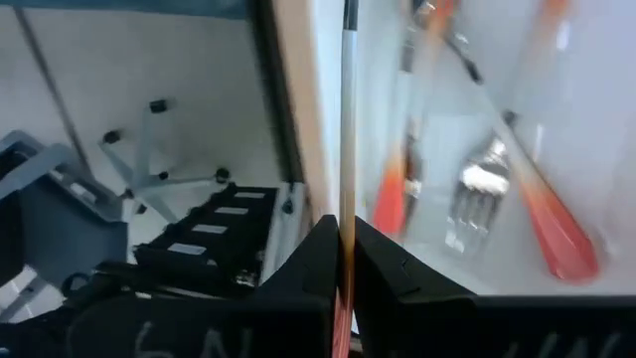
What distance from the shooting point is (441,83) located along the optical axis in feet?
0.537

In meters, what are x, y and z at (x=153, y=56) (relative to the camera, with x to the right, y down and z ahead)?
(-0.619, -0.464, 1.227)

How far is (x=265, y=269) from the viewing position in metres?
0.219

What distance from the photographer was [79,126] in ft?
4.813

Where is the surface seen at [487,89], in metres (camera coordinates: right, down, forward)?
(0.083, -0.043, 0.156)

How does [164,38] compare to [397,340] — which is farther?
[164,38]

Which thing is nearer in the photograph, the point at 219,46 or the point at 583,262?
the point at 583,262

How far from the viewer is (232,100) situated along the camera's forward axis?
1198 mm

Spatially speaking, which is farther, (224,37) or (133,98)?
(133,98)

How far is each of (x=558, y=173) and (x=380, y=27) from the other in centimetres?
11.5

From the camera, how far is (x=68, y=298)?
12.57 inches

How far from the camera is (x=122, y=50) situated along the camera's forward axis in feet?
4.078

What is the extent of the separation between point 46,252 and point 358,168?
1.267 m

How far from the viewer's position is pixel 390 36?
16.3 centimetres

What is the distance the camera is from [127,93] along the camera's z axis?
132.8 centimetres

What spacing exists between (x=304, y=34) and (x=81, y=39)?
1.473 metres

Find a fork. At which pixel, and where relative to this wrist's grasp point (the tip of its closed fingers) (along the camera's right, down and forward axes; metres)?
[475, 203], offset (0.076, -0.005, 0.067)

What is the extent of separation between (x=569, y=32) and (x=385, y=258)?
138mm

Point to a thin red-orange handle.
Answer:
[347, 139]
